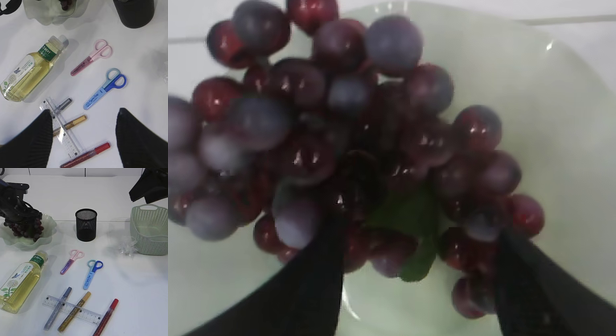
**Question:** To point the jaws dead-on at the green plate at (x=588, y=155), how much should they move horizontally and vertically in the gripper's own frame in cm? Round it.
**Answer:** Right by 8 centimetres and up by 0 centimetres.

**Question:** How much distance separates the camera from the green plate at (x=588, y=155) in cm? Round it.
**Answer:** 18 centimetres.

